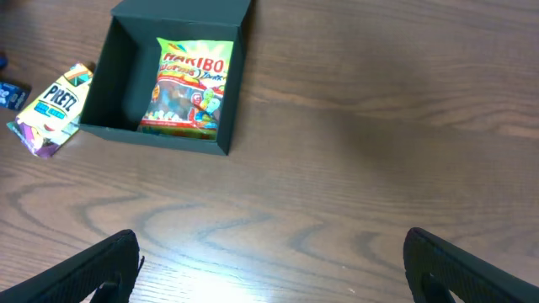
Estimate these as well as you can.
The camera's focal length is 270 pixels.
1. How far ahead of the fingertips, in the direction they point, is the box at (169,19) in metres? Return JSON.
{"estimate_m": 0.373}
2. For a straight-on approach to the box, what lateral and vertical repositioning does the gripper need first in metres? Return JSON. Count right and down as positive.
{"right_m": -0.146, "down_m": -0.080}
